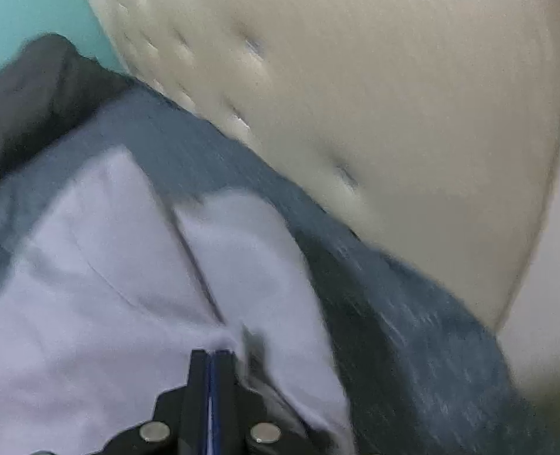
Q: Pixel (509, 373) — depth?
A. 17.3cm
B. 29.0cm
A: A. 17.3cm
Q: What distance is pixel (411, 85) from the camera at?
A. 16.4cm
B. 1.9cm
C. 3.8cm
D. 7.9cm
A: A. 16.4cm
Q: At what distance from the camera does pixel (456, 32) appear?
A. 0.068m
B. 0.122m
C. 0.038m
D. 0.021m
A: B. 0.122m
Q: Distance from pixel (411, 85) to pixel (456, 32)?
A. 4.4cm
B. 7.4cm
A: A. 4.4cm
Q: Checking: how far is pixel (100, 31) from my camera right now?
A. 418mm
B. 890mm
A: B. 890mm
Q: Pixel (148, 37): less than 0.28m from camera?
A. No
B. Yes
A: A. No
